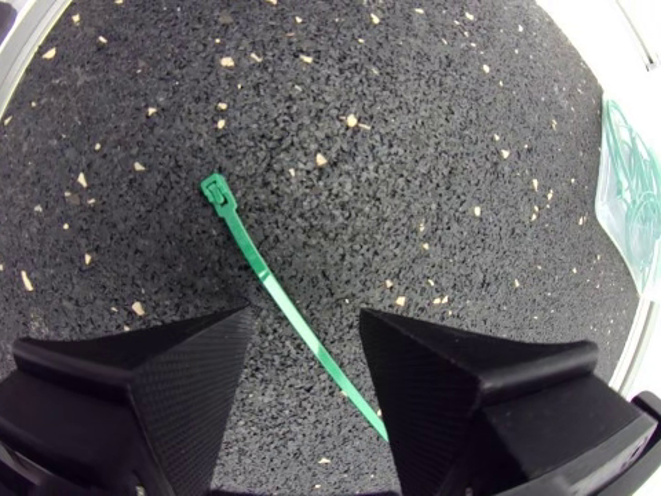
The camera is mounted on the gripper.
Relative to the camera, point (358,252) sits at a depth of 12.9 cm.
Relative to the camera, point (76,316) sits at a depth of 9.8 cm.
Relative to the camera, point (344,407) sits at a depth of 13.7 cm.
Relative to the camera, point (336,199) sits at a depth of 12.4 cm.
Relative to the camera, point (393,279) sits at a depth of 13.5 cm.
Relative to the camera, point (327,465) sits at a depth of 14.0 cm.
